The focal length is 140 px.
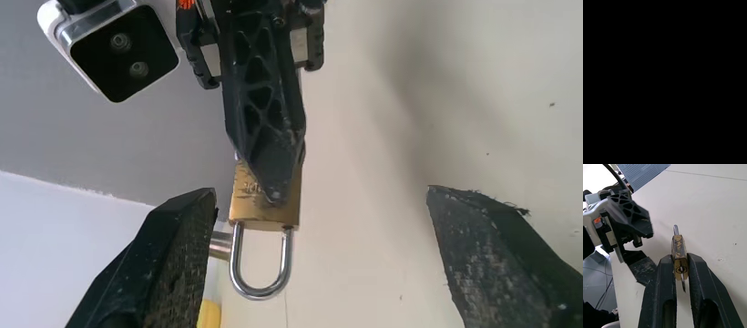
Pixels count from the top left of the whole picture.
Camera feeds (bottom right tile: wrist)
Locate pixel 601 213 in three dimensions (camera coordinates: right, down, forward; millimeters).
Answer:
(-67, -35, 142)

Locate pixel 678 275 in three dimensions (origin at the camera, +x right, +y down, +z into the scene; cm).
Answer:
(0.9, 2.1, 9.5)

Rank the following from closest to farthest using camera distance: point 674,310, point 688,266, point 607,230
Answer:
point 674,310 → point 688,266 → point 607,230

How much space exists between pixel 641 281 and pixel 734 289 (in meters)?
0.12

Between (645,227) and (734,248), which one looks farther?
(734,248)

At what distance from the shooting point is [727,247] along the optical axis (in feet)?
0.69

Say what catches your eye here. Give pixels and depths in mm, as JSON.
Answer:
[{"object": "brass padlock", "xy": [678, 254], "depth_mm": 93}]

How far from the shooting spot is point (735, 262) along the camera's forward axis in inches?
7.39

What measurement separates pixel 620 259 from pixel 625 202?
0.232 ft

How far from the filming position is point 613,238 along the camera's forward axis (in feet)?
0.51

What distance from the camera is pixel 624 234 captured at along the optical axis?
15.9 centimetres

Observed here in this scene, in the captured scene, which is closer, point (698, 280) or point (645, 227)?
point (698, 280)

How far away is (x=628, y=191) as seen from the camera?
167 mm

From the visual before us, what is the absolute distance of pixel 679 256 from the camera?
9.1 cm

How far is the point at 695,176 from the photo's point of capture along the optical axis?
1.477ft

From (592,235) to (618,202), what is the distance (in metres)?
0.05

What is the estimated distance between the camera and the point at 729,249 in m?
0.20

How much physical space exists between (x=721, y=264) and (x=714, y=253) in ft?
0.08
